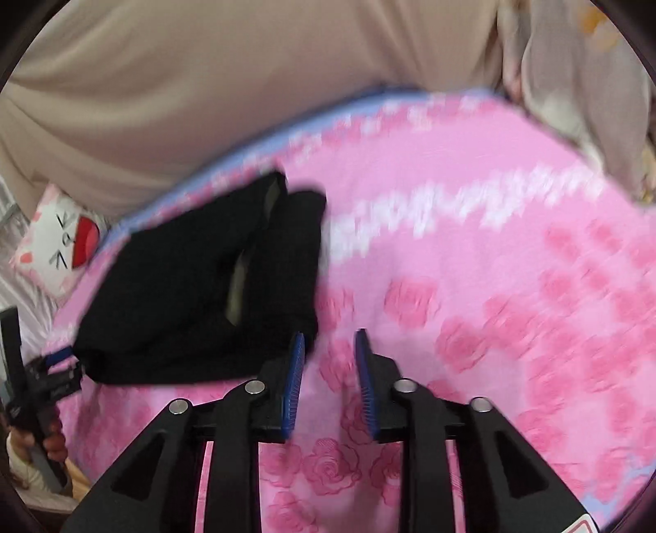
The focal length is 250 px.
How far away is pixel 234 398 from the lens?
72 mm

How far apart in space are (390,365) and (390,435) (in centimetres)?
3.2

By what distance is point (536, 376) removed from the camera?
0.095m

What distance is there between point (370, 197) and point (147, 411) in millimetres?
300

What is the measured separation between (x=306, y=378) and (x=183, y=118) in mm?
495

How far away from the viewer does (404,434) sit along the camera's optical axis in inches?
2.51

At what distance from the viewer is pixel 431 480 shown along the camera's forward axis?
41 millimetres

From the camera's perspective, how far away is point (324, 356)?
0.153 meters

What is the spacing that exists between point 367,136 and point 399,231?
238 millimetres

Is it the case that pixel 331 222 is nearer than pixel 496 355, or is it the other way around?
pixel 496 355

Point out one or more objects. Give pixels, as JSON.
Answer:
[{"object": "pants", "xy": [197, 287]}]

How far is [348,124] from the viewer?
15.66 inches

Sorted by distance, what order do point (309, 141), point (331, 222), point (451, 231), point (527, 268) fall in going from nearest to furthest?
point (527, 268)
point (451, 231)
point (331, 222)
point (309, 141)

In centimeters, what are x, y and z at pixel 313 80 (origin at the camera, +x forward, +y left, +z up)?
(35.6, 2.8, 35.1)

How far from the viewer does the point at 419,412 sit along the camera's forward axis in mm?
65

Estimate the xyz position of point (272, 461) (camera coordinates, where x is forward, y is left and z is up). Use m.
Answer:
(0.118, 0.034, -0.110)

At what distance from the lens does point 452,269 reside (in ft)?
0.523

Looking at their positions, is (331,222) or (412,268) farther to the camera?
(331,222)
